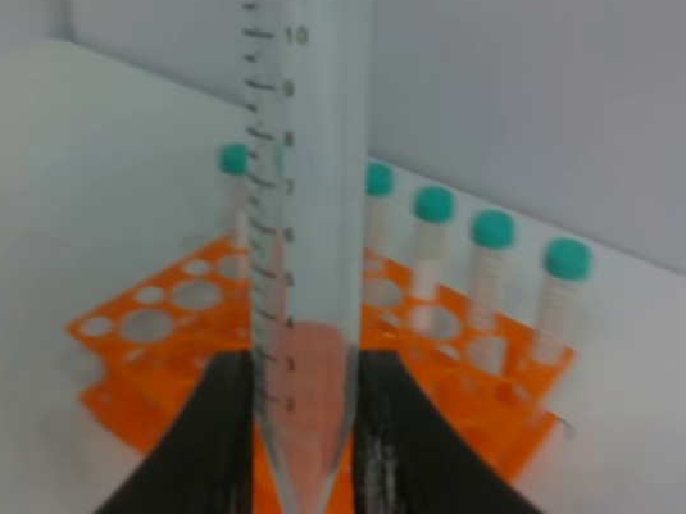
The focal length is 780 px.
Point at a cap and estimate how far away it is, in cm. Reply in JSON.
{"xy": [494, 226], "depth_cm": 43.9}
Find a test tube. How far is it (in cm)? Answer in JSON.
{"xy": [567, 258], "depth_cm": 41.4}
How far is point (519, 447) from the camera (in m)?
0.41
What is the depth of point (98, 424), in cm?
44.7
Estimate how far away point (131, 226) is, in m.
0.62
